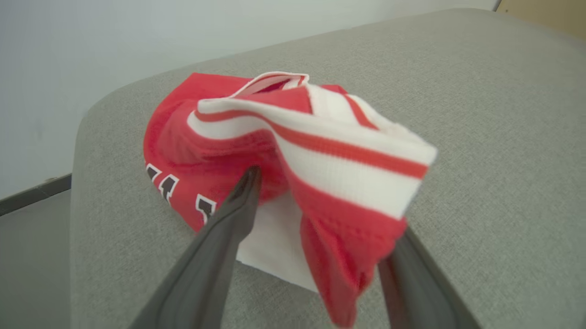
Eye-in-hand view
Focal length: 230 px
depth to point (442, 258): 0.151 meters
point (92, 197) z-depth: 0.205 meters
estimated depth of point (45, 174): 0.594 meters
